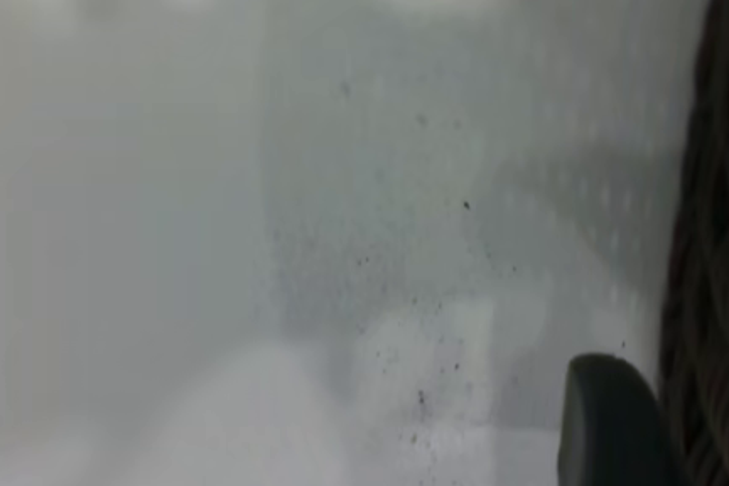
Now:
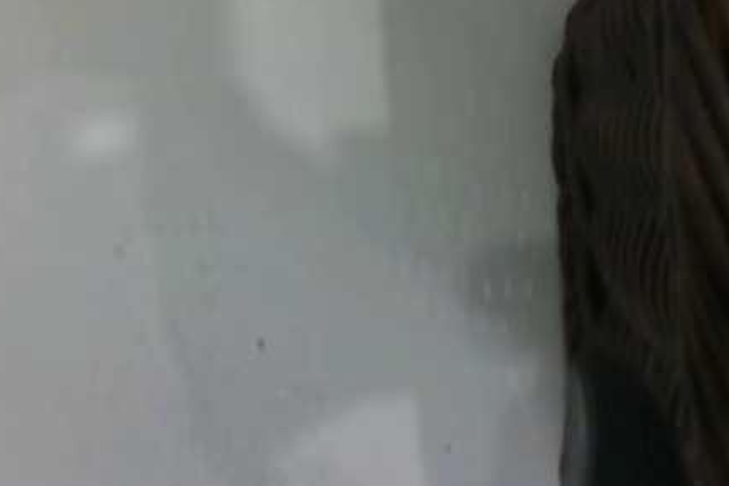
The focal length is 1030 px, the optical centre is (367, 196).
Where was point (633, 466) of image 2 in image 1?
on the gripper
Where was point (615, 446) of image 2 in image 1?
on the gripper
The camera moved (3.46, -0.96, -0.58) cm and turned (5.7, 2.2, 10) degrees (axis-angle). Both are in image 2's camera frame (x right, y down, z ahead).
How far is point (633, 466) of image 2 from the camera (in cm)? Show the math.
Same point in image 1: it moves with the camera, so can't triangulate
Depth: about 9.8 cm
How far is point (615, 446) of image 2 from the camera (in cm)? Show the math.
Same point in image 1: it moves with the camera, so can't triangulate
Depth: about 10.1 cm
